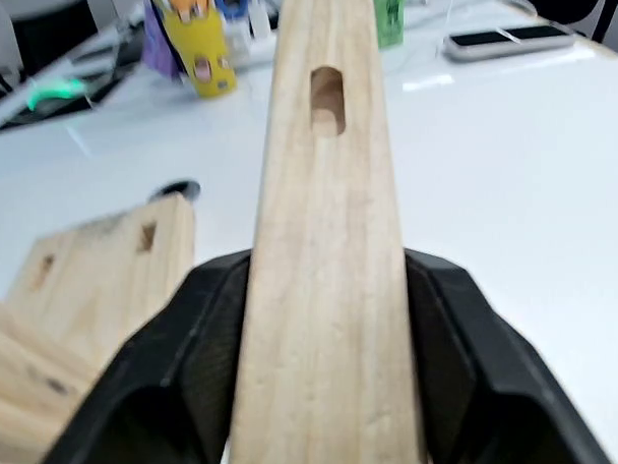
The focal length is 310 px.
I'd like to know which is nearer the camera: the spot at pixel (275, 138) or the spot at pixel (398, 11).
the spot at pixel (275, 138)

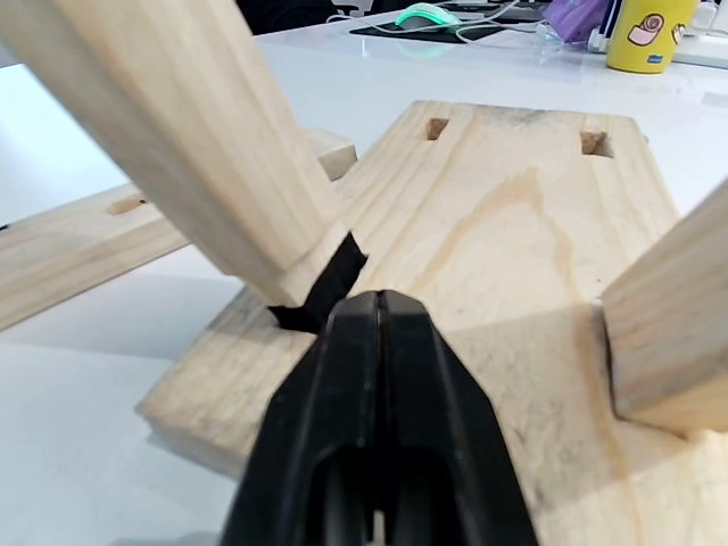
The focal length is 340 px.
I'd like to know which is nearer the camera: the spot at pixel (370, 221) or the spot at pixel (490, 132).
the spot at pixel (370, 221)

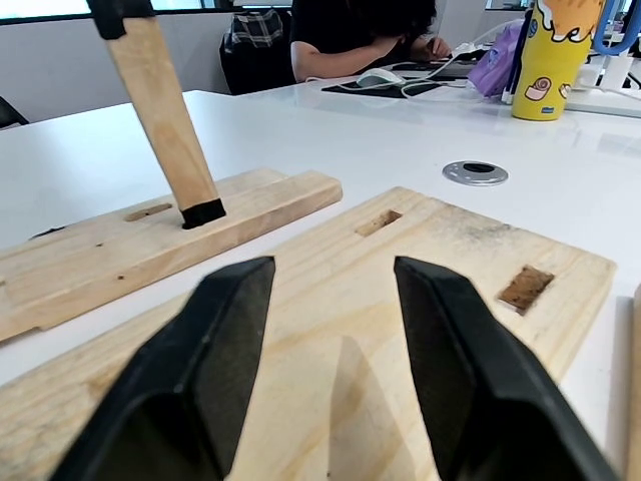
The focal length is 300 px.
I'd like to know which is nearer the camera: the spot at pixel (168, 72) or the spot at pixel (155, 215).
the spot at pixel (168, 72)

